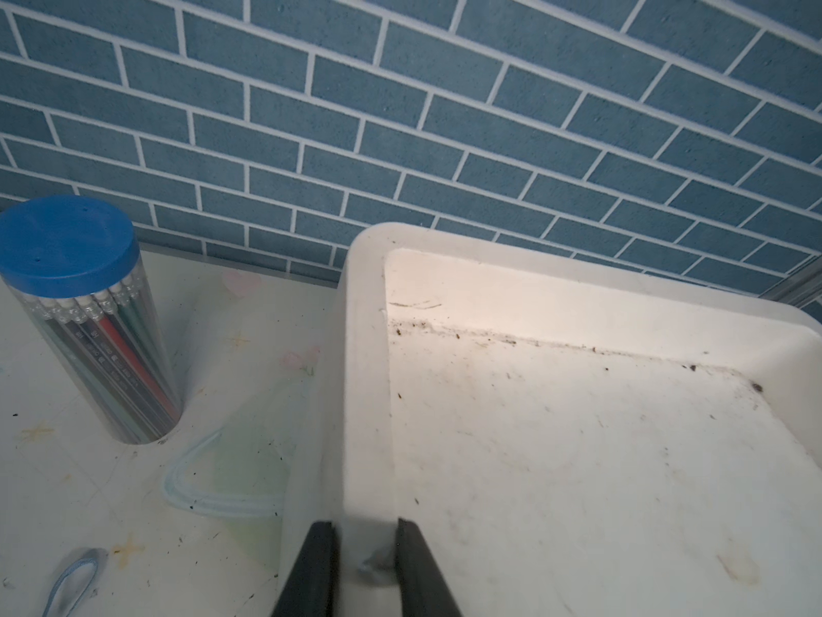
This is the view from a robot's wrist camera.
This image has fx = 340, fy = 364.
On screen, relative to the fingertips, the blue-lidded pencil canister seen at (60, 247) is higher.
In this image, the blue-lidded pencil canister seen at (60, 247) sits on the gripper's left.
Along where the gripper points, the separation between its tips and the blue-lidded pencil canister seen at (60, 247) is 126 mm.
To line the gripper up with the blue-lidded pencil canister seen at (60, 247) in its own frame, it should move 165 mm to the left and 41 mm up.
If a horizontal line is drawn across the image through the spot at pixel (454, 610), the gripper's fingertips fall above it.
